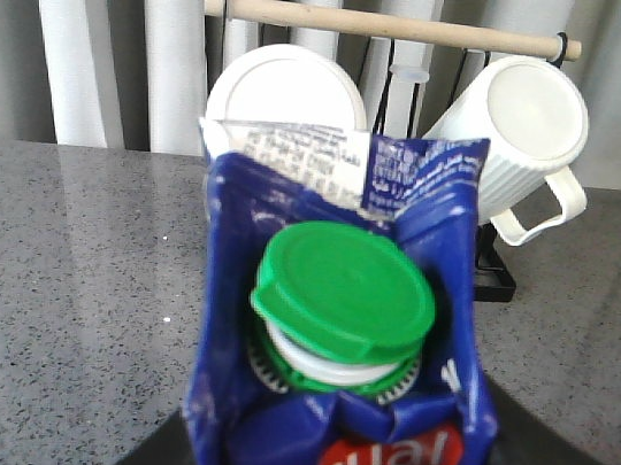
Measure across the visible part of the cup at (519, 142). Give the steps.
Actual size ≈ 10.1 cm
Opposite edges: (477, 76), (569, 220)
Apparent size = √((569 − 477)² + (220 − 76)²) = 171 px
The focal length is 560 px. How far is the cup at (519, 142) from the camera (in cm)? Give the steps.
Depth = focal length × actual size / apparent size = 560 × 10.1 / 171 = 33.1 cm
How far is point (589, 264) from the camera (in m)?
0.50
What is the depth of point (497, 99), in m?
0.33
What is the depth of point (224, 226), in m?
0.09
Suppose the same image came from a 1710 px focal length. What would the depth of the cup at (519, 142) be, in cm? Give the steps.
Depth = focal length × actual size / apparent size = 1710 × 10.1 / 171 = 101.0 cm
